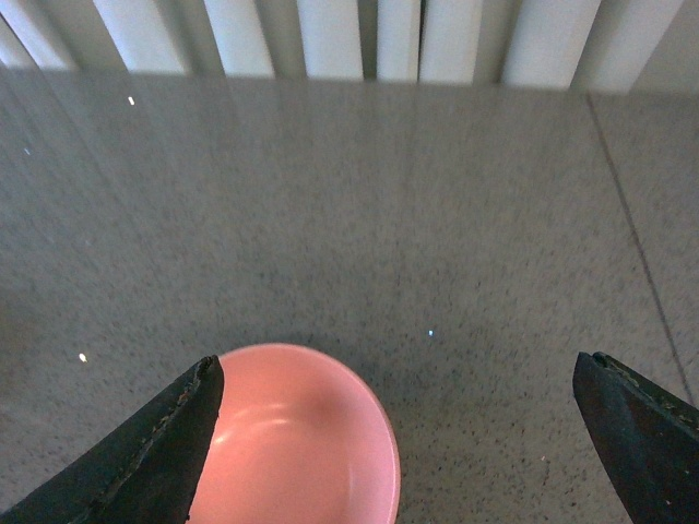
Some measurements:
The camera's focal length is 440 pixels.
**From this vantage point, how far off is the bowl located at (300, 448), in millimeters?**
269 millimeters.

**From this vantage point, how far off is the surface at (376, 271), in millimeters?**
346 millimeters.

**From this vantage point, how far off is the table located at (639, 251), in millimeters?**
346 millimeters.

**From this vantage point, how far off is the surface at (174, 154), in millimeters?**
442 millimeters.

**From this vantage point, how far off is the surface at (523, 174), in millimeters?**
403 millimeters.

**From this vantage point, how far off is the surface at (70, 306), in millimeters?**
340 millimeters.

